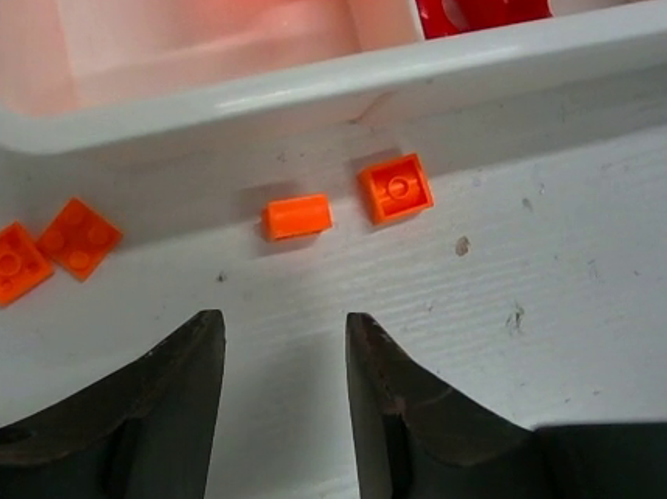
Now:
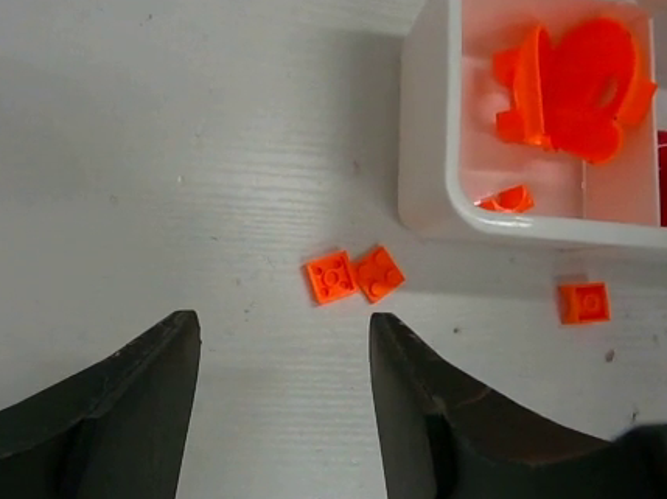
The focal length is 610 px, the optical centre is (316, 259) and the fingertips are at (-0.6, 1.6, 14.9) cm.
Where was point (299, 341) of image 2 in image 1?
out of view
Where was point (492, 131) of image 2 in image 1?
out of view
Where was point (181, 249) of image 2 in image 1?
out of view
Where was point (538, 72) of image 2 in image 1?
out of view
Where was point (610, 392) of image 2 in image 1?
[474, 295]
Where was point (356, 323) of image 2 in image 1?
[67, 316]
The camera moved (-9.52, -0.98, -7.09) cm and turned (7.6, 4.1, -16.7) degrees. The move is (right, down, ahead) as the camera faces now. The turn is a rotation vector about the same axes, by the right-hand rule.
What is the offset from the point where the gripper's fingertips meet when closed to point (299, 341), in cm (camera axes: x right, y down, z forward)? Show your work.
In image 1: out of view, so can't triangulate
Depth ≈ 21.7 cm
Right of the camera = (x - centre x) × depth / focal length = (299 - 316) × 21.7 / 610 = -0.6 cm
Down from the camera = (y - centre y) × depth / focal length = (341 - 259) × 21.7 / 610 = 2.9 cm
Offset = (right, down, depth) - fingertips = (-0.6, 2.9, 21.7) - (-0.6, 1.6, 14.9) = (0.0, 1.3, 6.8) cm
If I closed now, would that point be between the fingertips? no
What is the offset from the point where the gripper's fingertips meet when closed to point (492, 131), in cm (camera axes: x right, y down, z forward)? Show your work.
In image 1: out of view, so can't triangulate
Depth ≈ 24.1 cm
Right of the camera = (x - centre x) × depth / focal length = (492 - 316) × 24.1 / 610 = 7.0 cm
Down from the camera = (y - centre y) × depth / focal length = (131 - 259) × 24.1 / 610 = -5.1 cm
Offset = (right, down, depth) - fingertips = (7.0, -5.1, 24.1) - (-0.6, 1.6, 14.9) = (7.6, -6.7, 9.2) cm
If I closed now, would that point be between the fingertips? no
